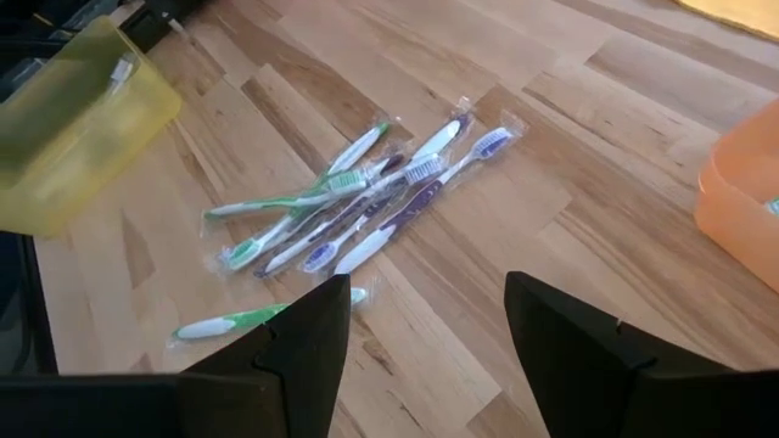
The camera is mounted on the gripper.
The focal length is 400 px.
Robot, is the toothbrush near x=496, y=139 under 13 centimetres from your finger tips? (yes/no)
No.
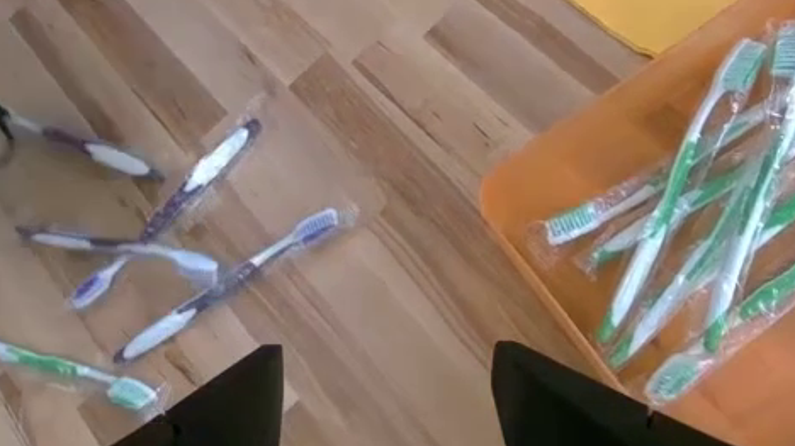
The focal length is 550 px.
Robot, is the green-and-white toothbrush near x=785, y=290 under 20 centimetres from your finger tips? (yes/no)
No.
